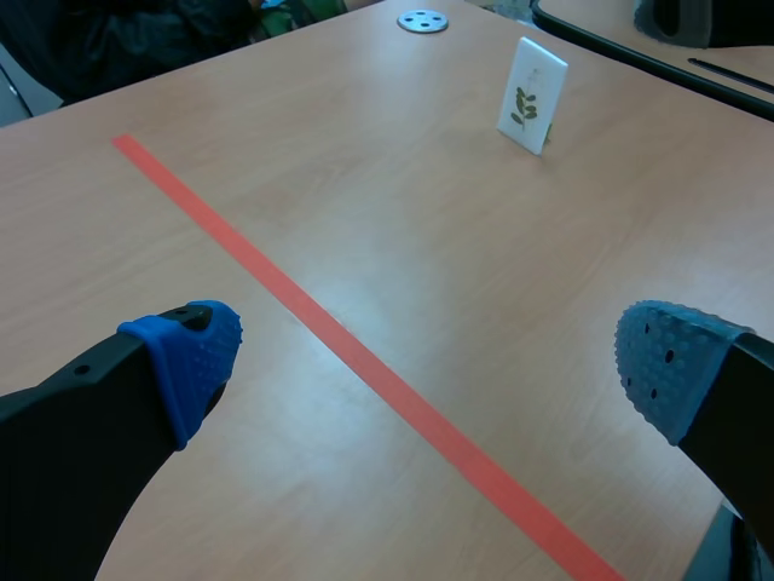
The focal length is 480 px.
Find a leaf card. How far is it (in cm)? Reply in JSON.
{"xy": [532, 79], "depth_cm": 45.8}
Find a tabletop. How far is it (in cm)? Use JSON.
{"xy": [363, 206], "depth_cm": 43.0}
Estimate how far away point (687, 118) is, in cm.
55.1
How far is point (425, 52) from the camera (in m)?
0.62
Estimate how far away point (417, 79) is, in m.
0.58
